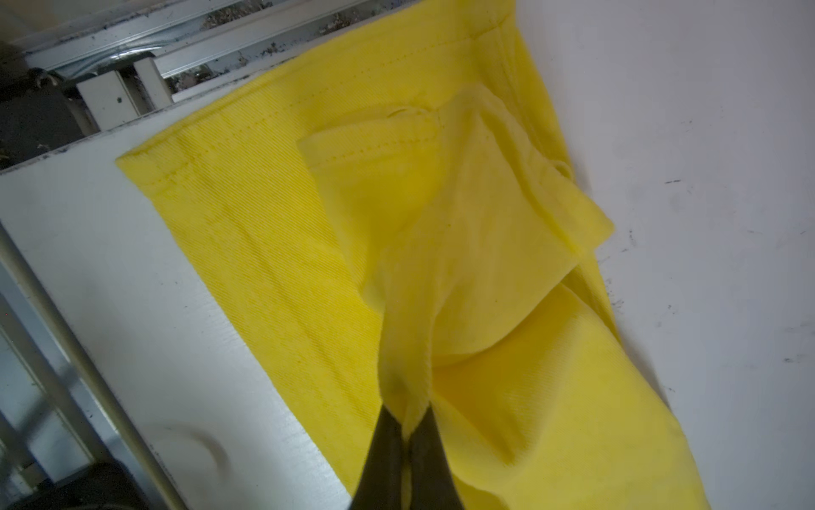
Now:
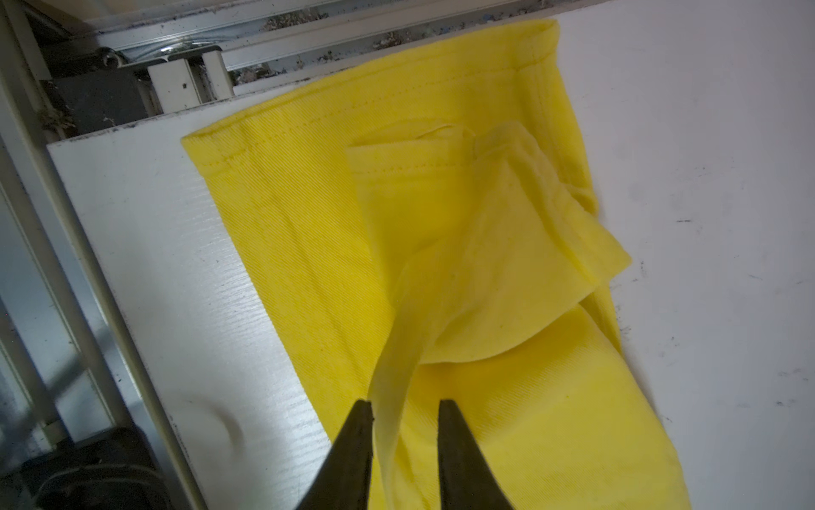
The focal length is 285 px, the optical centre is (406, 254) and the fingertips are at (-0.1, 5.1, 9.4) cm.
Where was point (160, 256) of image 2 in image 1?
[114, 284]
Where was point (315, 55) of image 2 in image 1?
[258, 49]
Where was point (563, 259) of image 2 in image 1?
[544, 227]
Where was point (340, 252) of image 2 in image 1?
[305, 258]
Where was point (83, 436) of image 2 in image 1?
[63, 475]
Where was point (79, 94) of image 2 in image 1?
[7, 122]
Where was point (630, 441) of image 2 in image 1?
[631, 418]
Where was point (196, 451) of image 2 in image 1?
[182, 476]
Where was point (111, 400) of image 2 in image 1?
[86, 437]
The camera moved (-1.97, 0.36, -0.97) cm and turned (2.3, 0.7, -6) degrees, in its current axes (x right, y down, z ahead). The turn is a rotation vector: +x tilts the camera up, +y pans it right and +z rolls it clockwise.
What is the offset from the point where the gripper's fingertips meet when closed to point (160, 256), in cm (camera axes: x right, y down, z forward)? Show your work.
Same point in image 1: (114, 284)
Lens distortion: small
Corrected for the turn = (114, 284) rotated by (-2.3, -0.7, 6) degrees = (104, 265)
Shift in x = 104 − 160 = -56 px
Pixels from centre = 104 − 406 = -302 px
Depth = (focal length × move right − pixels from centre × move ahead) / shift = (285 × (-1.97) − (-302) × (-0.97)) / (-56) = (-561.45 − 292.94) / (-56) = -854.39 / (-56) = 15.3 cm
Right of the camera = (x − centre x) × depth / focal length = (160 − 406) × 15.3 / 285 = -13.2 cm
Down from the camera = (y − centre y) × depth / focal length = (256 − 254) × 15.3 / 285 = 0.1 cm
From the fingertips = (right, down, depth) − fingertips = (-13.2, 0.1, 15.3) − (-0.1, 5.1, 9.4) = (-13.1, -5.0, 5.9) cm
Would closing now pinch that exact spot? no
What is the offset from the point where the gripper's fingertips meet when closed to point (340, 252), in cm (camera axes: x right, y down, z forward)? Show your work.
Same point in image 1: (305, 258)
Lens distortion: small
Corrected for the turn = (305, 258) rotated by (-2.3, -0.7, 6) degrees = (301, 259)
Shift in x = 301 − 340 = -39 px
Pixels from centre = 301 − 406 = -105 px
Depth = (focal length × move right − pixels from centre × move ahead) / shift = (285 × (-1.97) − (-105) × (-0.97)) / (-39) = (-561.45 − 101.85) / (-39) = -663.3 / (-39) = 17.0 cm
Right of the camera = (x − centre x) × depth / focal length = (340 − 406) × 17.0 / 285 = -3.9 cm
Down from the camera = (y − centre y) × depth / focal length = (252 − 254) × 17.0 / 285 = -0.1 cm
From the fingertips = (right, down, depth) − fingertips = (-3.9, -0.1, 17.0) − (-0.1, 5.1, 9.4) = (-3.8, -5.2, 7.6) cm
Would closing now pinch that exact spot? no
